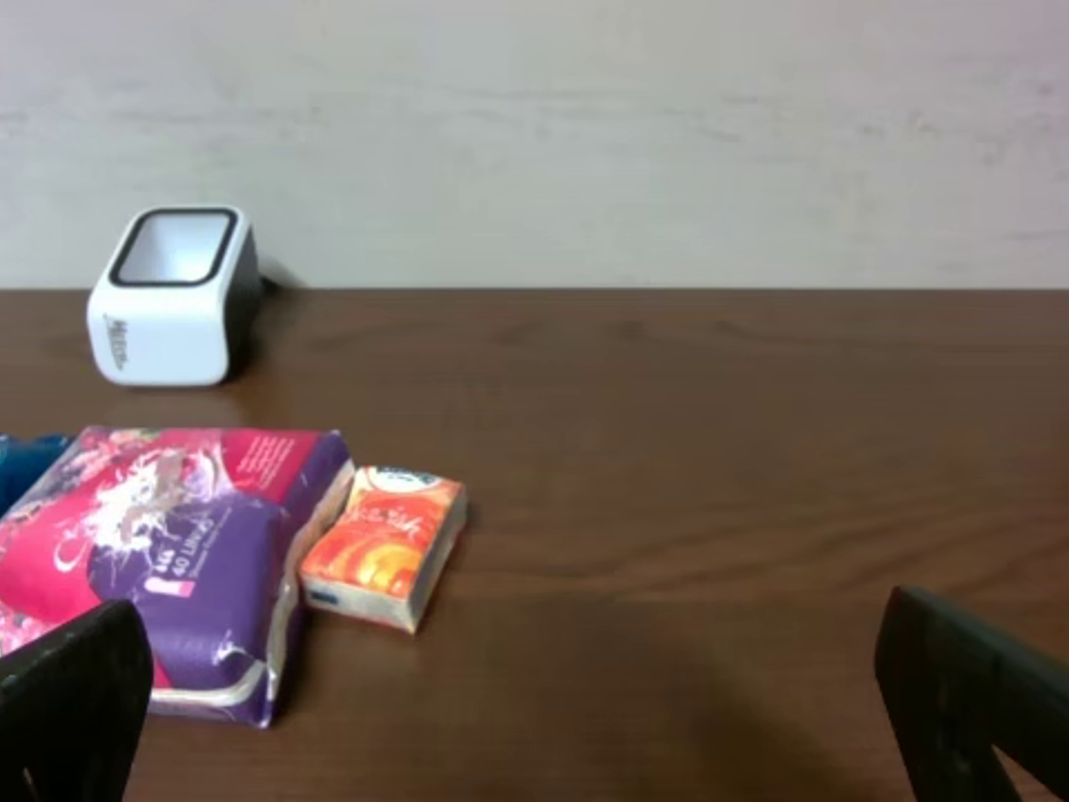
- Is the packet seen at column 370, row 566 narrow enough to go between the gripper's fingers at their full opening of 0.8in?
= No.
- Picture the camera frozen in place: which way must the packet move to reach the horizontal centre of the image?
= right
